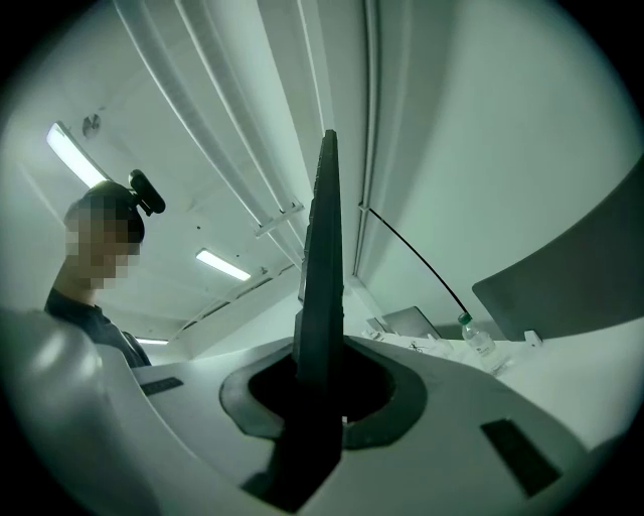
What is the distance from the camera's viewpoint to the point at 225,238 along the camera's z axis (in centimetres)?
220.0

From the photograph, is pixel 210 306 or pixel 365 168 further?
pixel 210 306

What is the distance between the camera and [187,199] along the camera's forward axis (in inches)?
57.90

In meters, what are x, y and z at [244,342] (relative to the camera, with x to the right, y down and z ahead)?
(-1.594, 1.690, 2.695)

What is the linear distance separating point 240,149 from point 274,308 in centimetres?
285.5

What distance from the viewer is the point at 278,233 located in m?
1.400

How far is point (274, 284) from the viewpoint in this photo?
3.413 m

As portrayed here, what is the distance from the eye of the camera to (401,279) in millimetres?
1299

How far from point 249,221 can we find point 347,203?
5.816 feet

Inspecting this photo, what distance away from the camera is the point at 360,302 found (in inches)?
98.43

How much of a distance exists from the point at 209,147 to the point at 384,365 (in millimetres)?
948

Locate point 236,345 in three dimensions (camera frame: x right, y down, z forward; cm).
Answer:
(-175.3, 176.7, 266.3)

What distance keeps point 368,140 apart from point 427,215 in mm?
525

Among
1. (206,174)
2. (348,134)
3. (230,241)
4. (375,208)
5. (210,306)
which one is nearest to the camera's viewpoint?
(348,134)

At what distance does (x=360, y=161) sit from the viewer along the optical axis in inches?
33.79

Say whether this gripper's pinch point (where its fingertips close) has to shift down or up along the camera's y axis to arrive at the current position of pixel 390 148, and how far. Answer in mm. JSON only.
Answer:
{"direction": "up", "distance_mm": 629}

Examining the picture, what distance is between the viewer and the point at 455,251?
64.8 cm

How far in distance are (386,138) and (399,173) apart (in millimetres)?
198

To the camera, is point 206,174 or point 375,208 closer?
point 375,208

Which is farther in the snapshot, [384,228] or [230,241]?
[230,241]

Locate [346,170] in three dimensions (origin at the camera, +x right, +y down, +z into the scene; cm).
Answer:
(15.5, -55.6, 86.9)

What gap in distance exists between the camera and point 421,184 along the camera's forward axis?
0.631m

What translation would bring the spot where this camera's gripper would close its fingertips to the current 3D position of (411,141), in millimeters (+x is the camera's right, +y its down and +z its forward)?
(405, -580, 414)

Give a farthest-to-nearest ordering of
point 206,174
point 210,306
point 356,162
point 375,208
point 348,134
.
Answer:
point 210,306
point 206,174
point 375,208
point 356,162
point 348,134

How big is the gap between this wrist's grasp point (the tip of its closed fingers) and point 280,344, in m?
0.028

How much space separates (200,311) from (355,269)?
3565 mm

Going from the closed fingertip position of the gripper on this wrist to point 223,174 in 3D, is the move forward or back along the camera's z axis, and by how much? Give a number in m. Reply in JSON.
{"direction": "forward", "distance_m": 0.573}
